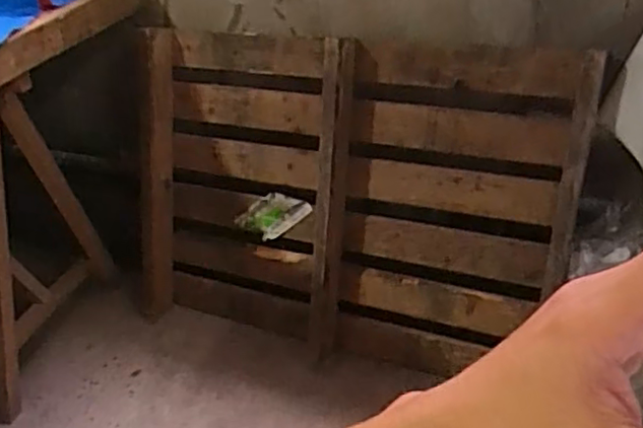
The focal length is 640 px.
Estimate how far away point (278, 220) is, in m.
1.531
